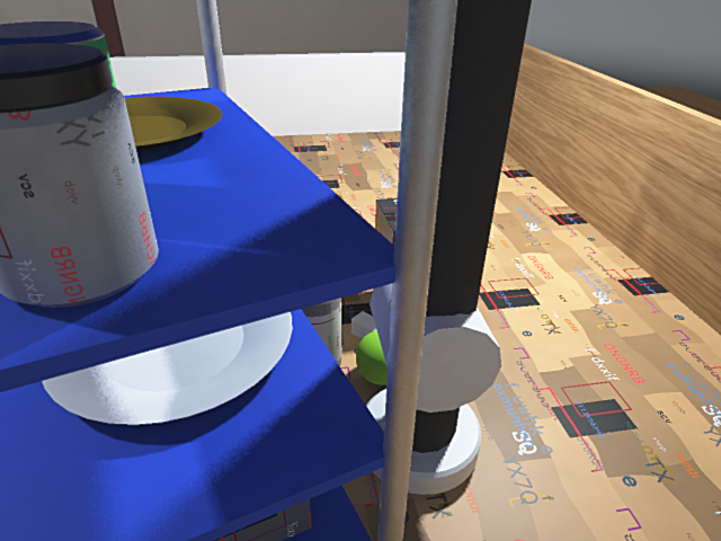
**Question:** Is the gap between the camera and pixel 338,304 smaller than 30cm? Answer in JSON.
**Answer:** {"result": false}

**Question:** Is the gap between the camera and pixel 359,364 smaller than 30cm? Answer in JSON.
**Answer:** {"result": false}

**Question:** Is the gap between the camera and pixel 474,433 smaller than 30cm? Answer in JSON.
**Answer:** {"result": false}

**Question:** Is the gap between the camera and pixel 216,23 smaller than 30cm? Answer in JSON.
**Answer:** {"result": false}

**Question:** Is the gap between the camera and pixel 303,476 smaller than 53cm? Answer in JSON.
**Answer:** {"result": true}

